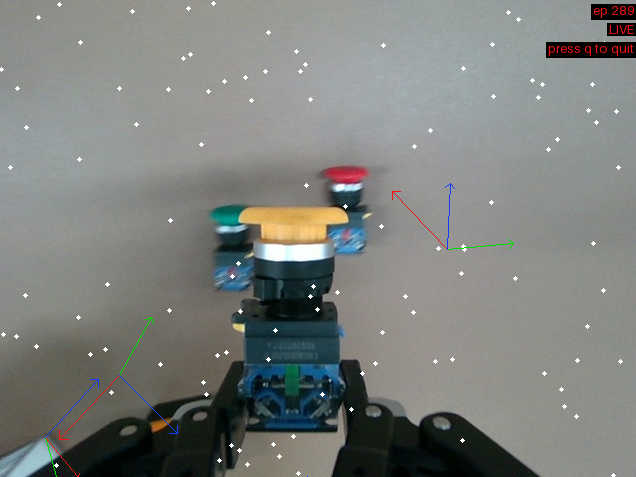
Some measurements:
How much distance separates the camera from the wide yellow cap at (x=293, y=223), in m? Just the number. 0.139
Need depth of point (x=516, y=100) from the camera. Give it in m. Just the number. 0.343
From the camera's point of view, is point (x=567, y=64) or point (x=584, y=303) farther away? point (x=584, y=303)
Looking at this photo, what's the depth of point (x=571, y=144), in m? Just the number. 0.352
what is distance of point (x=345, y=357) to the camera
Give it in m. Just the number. 0.422
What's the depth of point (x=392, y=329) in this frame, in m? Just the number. 0.411
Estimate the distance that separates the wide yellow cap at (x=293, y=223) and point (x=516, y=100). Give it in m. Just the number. 0.300
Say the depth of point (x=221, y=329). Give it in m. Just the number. 0.417
